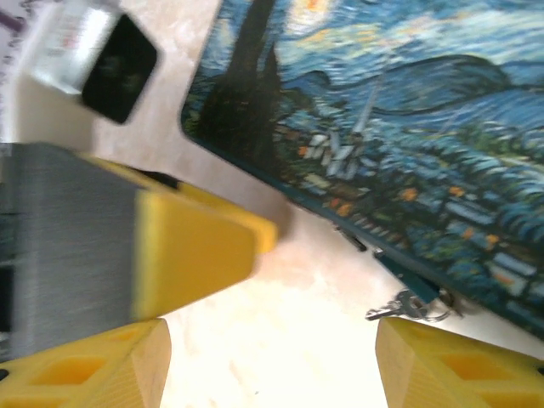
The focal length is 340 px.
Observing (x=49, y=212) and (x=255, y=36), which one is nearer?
(x=49, y=212)

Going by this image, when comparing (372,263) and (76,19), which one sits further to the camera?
(372,263)

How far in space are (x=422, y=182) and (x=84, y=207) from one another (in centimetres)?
8.2

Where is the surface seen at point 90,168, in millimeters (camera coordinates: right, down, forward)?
(-46, -10, 85)

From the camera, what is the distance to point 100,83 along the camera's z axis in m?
0.138

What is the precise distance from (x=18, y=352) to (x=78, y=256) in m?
0.028

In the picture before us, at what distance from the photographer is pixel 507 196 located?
63 mm

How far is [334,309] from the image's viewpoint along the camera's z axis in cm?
16.7

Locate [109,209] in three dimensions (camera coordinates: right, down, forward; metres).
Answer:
(-0.041, 0.000, 0.084)

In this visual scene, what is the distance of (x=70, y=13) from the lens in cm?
12.8

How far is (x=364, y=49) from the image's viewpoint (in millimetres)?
92

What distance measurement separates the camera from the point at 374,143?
0.278ft

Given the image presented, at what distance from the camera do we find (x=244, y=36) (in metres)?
0.129

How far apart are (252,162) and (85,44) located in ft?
0.268

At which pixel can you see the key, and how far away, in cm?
(406, 305), 14.3 cm

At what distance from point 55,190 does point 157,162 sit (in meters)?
0.248

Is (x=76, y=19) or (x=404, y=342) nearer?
(x=404, y=342)

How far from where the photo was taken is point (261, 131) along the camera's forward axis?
0.376 feet
